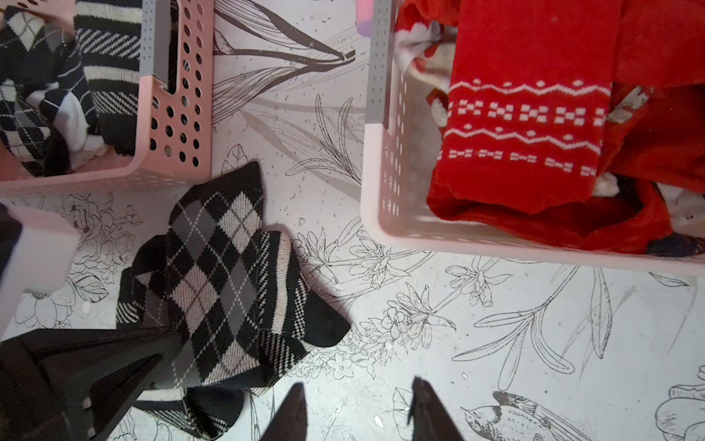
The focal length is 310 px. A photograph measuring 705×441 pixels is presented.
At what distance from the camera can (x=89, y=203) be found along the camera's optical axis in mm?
336

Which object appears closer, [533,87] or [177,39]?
[533,87]

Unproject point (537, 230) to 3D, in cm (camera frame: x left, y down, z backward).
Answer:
(-10.9, 0.5, -18.2)

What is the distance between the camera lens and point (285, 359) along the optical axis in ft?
0.837

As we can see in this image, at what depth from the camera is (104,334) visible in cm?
19.4

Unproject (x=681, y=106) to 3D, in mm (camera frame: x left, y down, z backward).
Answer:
(-181, -58, -169)

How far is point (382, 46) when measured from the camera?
18.1cm

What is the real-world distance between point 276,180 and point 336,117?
7.5 cm

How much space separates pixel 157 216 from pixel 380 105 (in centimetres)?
25.5

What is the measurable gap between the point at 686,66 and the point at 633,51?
0.074 feet

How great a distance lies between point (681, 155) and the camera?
172 millimetres

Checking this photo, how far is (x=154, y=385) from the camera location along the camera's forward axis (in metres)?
0.263

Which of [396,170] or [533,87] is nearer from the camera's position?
[533,87]

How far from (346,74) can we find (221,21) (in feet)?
0.469

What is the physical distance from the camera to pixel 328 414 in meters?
0.258

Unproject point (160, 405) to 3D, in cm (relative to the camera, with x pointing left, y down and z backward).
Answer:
(16.2, 14.6, -26.7)

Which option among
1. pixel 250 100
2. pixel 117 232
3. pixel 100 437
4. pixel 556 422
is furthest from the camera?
pixel 117 232

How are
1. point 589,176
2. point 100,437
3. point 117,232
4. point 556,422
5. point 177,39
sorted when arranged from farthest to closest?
point 117,232 → point 177,39 → point 556,422 → point 100,437 → point 589,176

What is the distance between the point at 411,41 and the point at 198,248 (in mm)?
221

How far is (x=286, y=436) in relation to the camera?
0.072m

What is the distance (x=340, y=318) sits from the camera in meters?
0.250

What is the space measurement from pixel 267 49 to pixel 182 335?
0.809 ft

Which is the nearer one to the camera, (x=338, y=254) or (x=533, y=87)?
(x=533, y=87)
